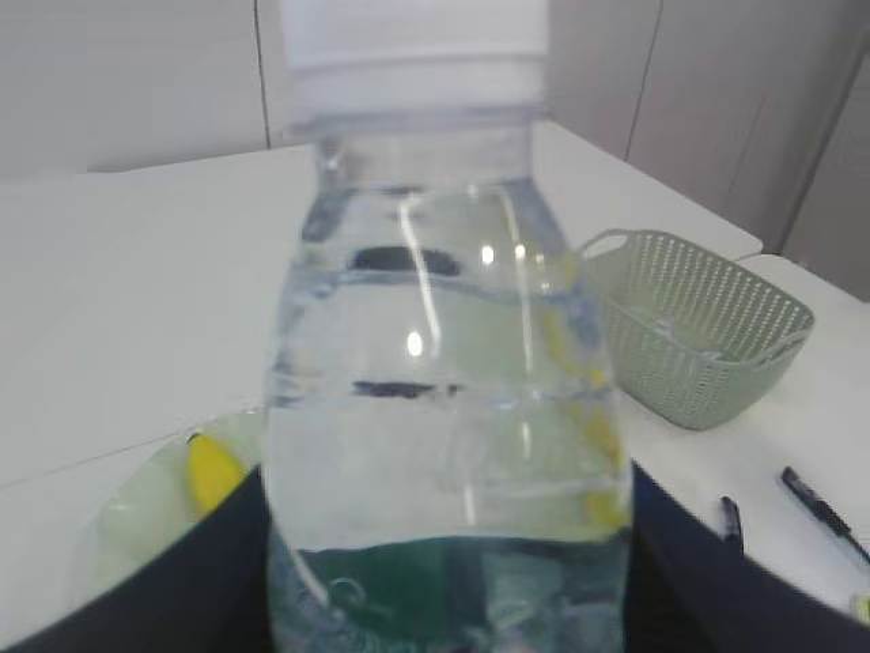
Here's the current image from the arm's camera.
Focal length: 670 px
Prompt: If I drew a straight line from the basket at (704, 333) to the banana at (215, 472), how long would it be (metres)?
Response: about 0.501 metres

Prompt: Give me the width of the basket, please. (in metres)
Response: about 0.206 metres

Prompt: What depth would a depth sensor at the camera report for the basket (metres)?
Response: about 0.706 metres

